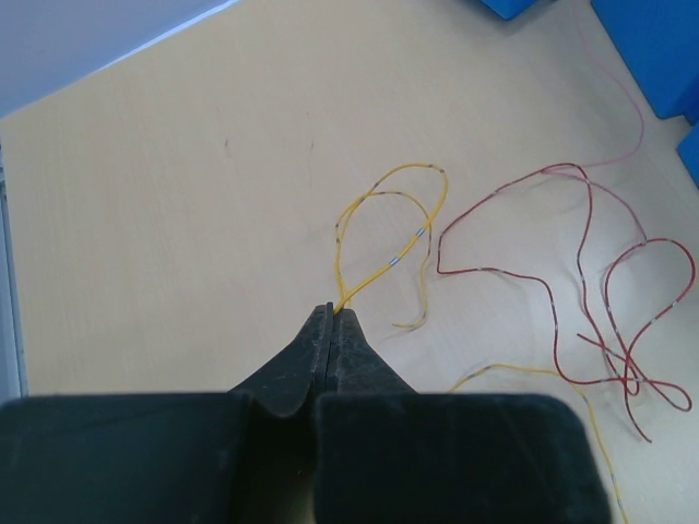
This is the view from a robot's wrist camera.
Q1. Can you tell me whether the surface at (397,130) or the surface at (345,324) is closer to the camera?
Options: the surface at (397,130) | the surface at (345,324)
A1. the surface at (345,324)

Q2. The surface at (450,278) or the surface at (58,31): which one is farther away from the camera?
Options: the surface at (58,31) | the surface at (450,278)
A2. the surface at (58,31)

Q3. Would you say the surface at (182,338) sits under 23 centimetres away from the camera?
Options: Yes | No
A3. No

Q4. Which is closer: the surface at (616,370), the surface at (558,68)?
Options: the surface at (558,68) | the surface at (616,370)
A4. the surface at (616,370)

